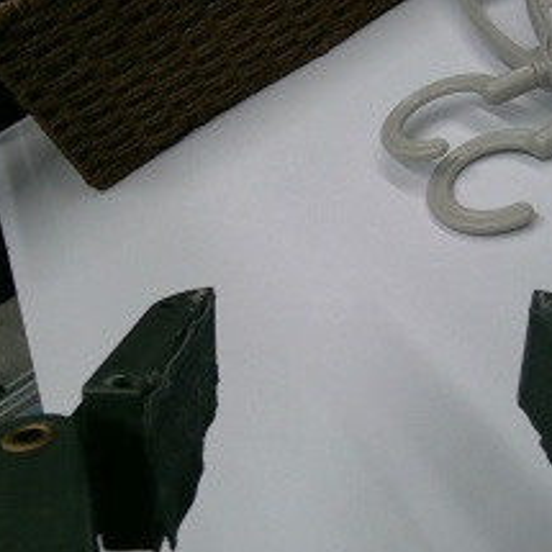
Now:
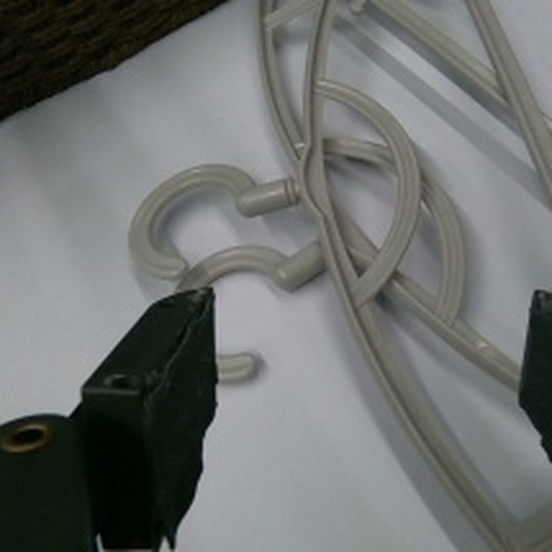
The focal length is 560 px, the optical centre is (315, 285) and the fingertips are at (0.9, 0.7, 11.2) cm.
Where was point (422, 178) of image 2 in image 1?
out of view
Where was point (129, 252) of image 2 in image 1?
[382, 152]
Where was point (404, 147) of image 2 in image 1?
out of view
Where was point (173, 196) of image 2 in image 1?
[419, 104]
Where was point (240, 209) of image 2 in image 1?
[487, 99]
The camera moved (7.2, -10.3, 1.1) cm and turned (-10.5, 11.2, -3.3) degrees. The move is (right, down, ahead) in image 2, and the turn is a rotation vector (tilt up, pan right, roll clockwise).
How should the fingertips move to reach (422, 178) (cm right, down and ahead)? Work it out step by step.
In image 1: out of view, so can't triangulate
Depth ≈ 24.2 cm
Right of the camera = (x - centre x) · depth / focal length = (422 - 315) · 24.2 / 560 = 4.6 cm
Down from the camera = (y - centre y) · depth / focal length = (178 - 285) · 24.2 / 560 = -4.6 cm
From the fingertips = (right, down, depth) - fingertips = (4.6, -4.6, 24.2) - (0.9, 0.7, 11.2) = (3.7, -5.3, 13.0) cm
Would closing now pinch that exact spot? no
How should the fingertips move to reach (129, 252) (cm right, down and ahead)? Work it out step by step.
In image 1: (382, 152)
Lens distortion: small
Without the rotation = (382, 152) rotated by (10.5, -11.2, 3.3) degrees = (284, 39)
Shift in y = 39 - 252 = -213 px
Pixels from centre = 39 - 285 = -246 px
Depth = (focal length · move down - pixels from centre · move ahead) / shift = (560 · (-10.3) - (-246) · 1.1) / (-213) = (-5768 - (-270.6)) / (-213) = -5497.4 / (-213) = 25.8 cm
Right of the camera = (x - centre x) · depth / focal length = (129 - 315) · 25.8 / 560 = -8.6 cm
Down from the camera = (y - centre y) · depth / focal length = (252 - 285) · 25.8 / 560 = -1.5 cm
From the fingertips = (right, down, depth) - fingertips = (-8.6, -1.5, 25.8) - (0.9, 0.7, 11.2) = (-9.5, -2.2, 14.6) cm
Would closing now pinch that exact spot? no
